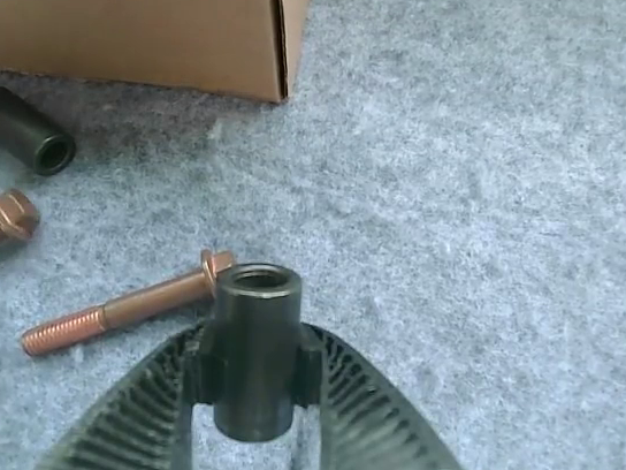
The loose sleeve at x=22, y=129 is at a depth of 18 centimeters.
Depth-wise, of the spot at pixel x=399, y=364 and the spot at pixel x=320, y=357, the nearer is the spot at pixel x=320, y=357.
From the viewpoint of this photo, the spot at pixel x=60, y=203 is 19 centimeters away.
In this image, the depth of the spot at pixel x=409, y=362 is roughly 18 centimeters.
